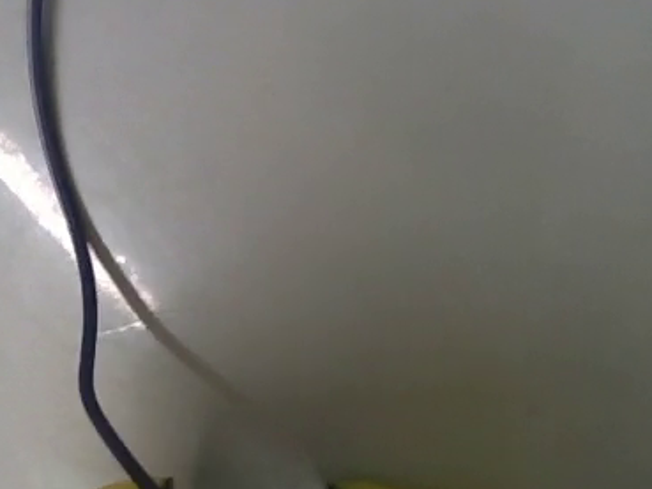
Question: How much distance separates the camera from pixel (x=200, y=200), in meters?
Answer: approx. 0.085 m

Question: Is distance camera to pixel (x=354, y=235) smaller than 0.04 m?
Answer: nope

Question: How far from the camera would you say pixel (x=552, y=188) is, in meters?
Answer: approx. 0.080 m

Question: Length of the straight line joining pixel (x=99, y=2) and pixel (x=112, y=378), in meters?
Answer: approx. 0.049 m

Question: quick q: pixel (x=99, y=2) under 0.05 m from the cam?
Answer: nope

Question: Where along the depth axis is pixel (x=317, y=173), counting from the camera, in meters?
Answer: approx. 0.083 m

